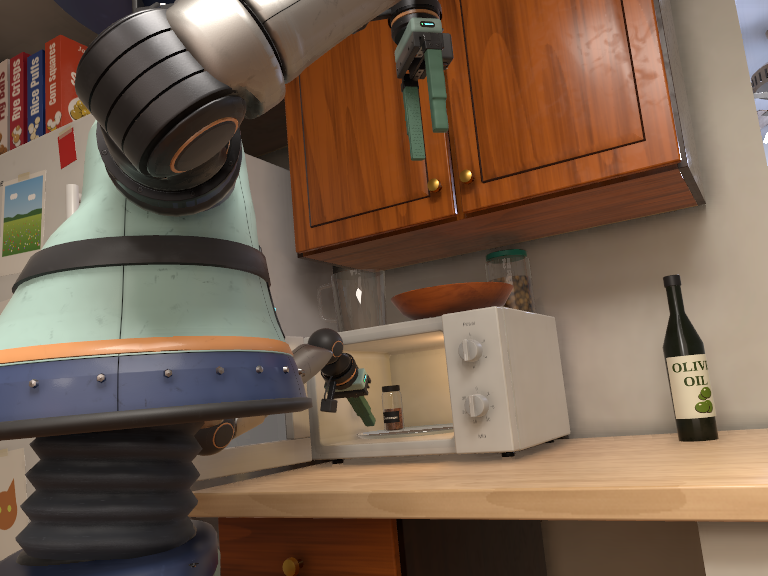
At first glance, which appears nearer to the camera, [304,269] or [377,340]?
[377,340]

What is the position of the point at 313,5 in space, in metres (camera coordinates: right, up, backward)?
(-0.053, 0.212, -0.499)

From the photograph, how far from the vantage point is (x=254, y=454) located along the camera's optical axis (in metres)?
1.243

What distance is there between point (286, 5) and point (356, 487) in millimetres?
696

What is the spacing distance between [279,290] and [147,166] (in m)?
1.107

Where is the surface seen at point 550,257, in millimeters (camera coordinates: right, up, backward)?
(385, 71, -1540)

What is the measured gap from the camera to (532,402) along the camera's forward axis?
125.9 centimetres

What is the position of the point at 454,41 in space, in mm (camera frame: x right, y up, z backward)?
(143, 500, -1350)

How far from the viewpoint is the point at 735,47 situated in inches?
54.42

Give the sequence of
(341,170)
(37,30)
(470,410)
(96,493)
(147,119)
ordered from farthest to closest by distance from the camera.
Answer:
(37,30), (341,170), (470,410), (96,493), (147,119)

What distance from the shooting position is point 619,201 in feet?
4.261

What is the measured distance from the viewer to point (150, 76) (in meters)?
0.448

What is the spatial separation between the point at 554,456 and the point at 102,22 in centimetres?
93.6

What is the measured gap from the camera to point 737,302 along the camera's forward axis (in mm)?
1335

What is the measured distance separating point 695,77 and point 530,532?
102.6 centimetres

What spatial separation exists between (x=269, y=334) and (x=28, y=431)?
214 millimetres

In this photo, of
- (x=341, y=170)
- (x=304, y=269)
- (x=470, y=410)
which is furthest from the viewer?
(x=304, y=269)

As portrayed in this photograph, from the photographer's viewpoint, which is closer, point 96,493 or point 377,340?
point 96,493

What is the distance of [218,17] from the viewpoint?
463 millimetres

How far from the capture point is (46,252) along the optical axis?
1.898 ft

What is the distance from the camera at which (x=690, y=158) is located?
1.197 meters

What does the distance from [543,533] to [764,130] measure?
3588 millimetres

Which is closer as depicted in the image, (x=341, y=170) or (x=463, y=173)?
(x=463, y=173)
